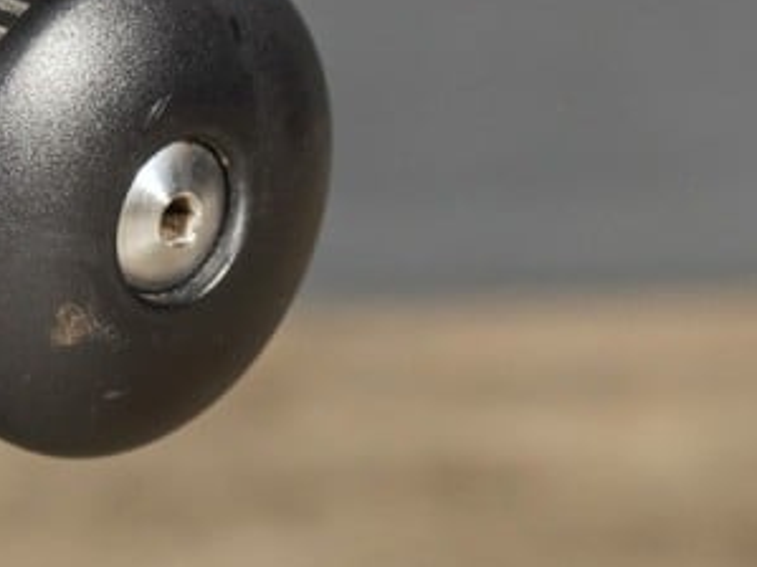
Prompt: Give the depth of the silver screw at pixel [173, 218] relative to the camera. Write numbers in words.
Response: fifty-eight centimetres

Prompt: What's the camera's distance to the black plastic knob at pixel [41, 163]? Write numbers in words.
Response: fifty-six centimetres

